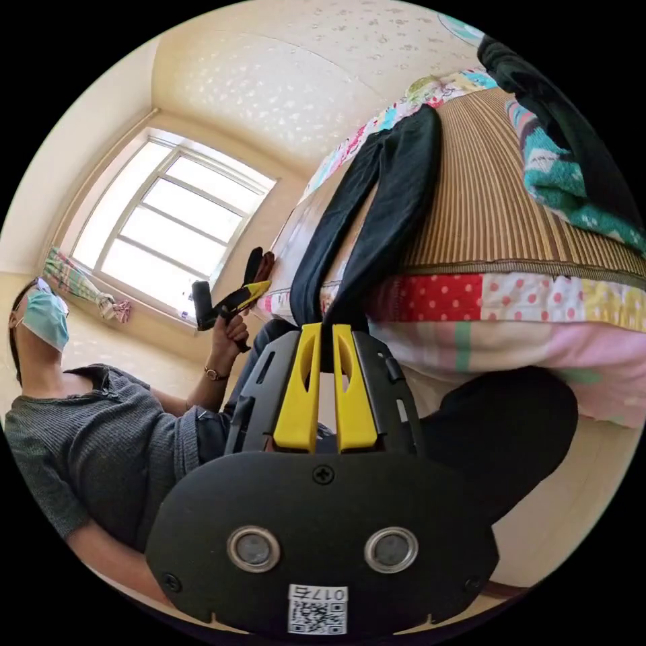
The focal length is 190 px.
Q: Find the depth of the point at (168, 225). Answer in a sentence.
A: The estimated depth of the point at (168, 225) from the camera is 1.47 metres.
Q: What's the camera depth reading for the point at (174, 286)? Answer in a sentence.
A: From the look of it, the point at (174, 286) is 1.64 metres from the camera.
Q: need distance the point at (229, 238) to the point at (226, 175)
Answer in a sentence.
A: As the crow flies, the point at (229, 238) to the point at (226, 175) is 0.85 metres.
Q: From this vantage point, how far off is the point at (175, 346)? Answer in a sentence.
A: The point at (175, 346) sits 1.65 metres from the camera.
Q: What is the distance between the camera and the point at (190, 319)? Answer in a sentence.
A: From the look of it, the point at (190, 319) is 1.73 metres from the camera.
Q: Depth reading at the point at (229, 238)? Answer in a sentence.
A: The point at (229, 238) is at a depth of 1.83 metres.
